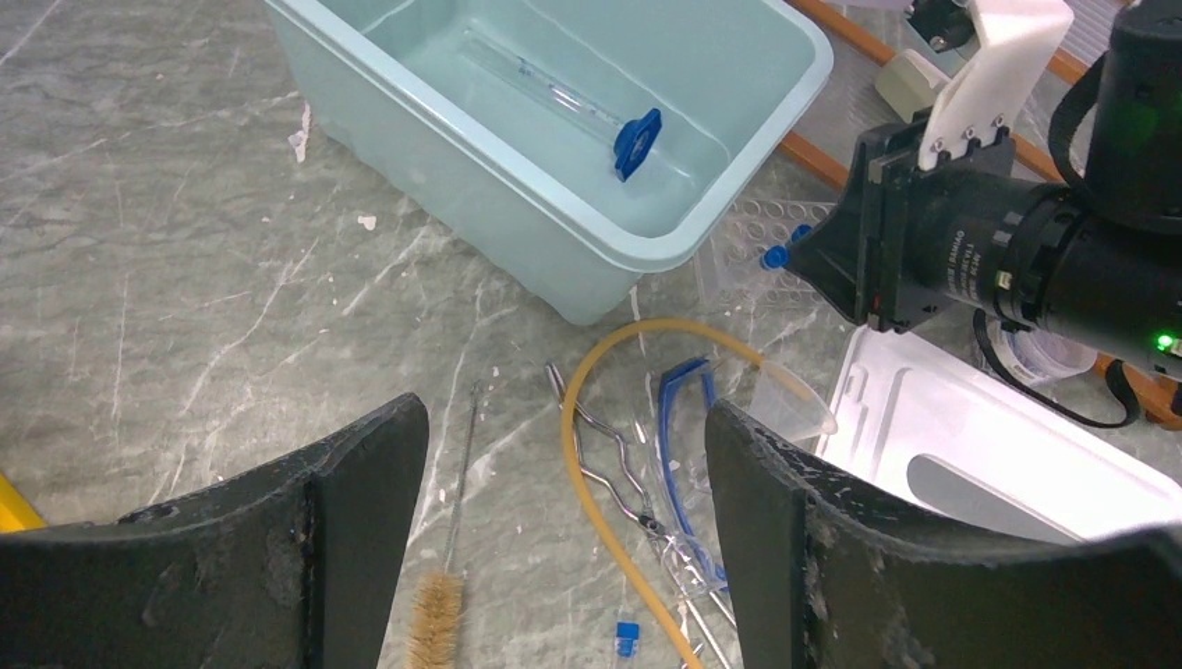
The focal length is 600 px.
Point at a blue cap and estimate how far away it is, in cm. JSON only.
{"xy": [637, 135], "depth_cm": 42.8}
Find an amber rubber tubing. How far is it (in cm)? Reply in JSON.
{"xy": [658, 324], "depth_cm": 41.8}
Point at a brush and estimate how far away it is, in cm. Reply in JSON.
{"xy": [432, 637], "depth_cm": 30.7}
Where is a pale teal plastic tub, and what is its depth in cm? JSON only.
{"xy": [724, 62], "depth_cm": 39.2}
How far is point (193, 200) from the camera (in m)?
0.38
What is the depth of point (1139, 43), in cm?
17.0
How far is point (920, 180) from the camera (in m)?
0.26
